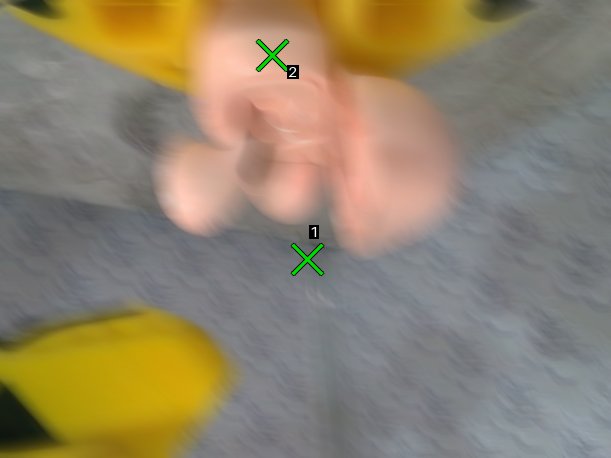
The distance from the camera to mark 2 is 6.0 cm.
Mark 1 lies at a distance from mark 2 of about 84.1 cm.
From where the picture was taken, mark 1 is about 89.7 cm away.
